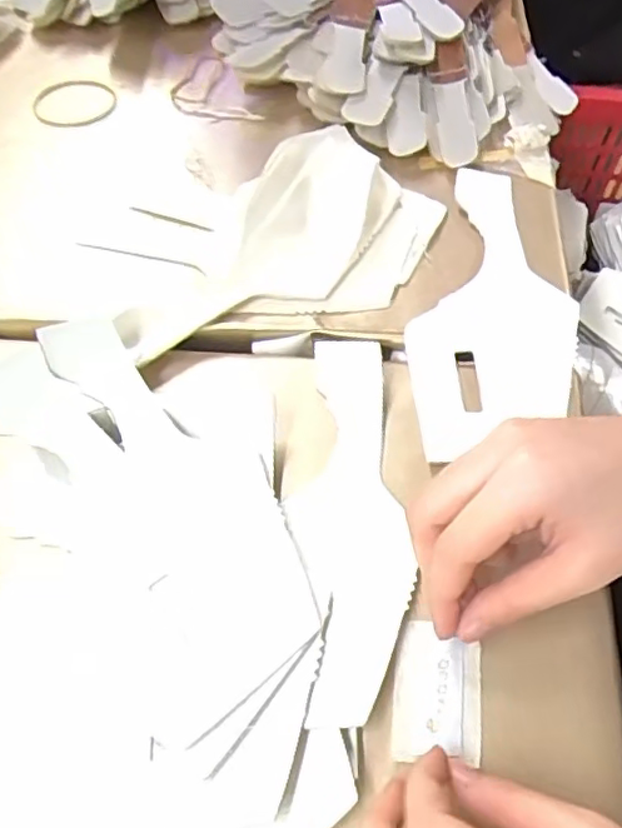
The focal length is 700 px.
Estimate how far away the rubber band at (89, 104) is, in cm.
45.5
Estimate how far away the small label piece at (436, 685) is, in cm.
29.4
